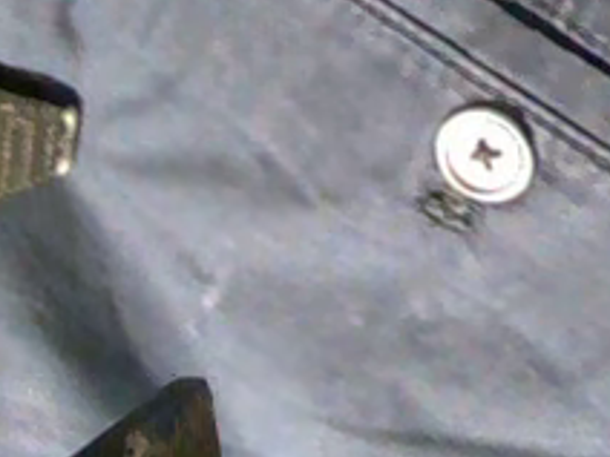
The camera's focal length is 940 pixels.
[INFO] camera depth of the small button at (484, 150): 16 cm
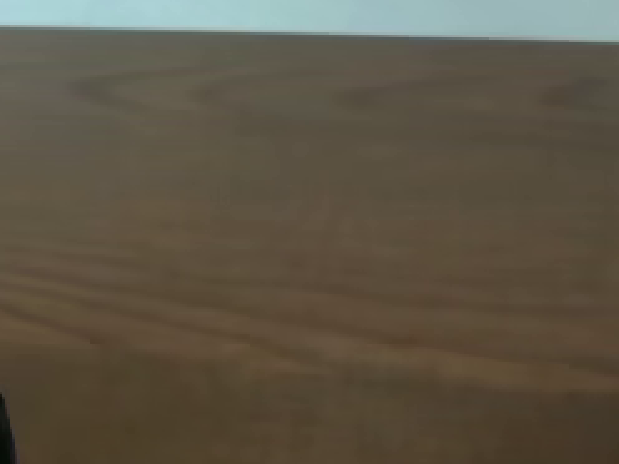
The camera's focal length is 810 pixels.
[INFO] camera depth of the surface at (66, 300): 40 cm
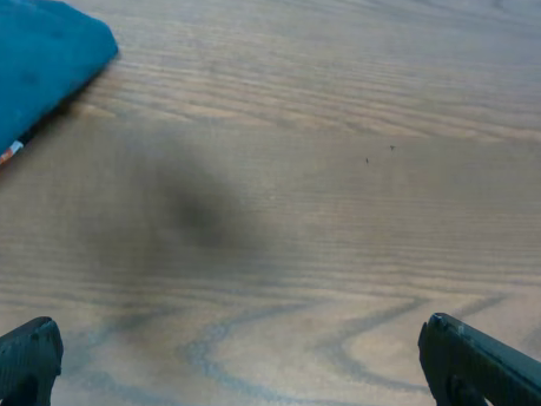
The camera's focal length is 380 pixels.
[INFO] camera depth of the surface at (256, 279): 32 cm
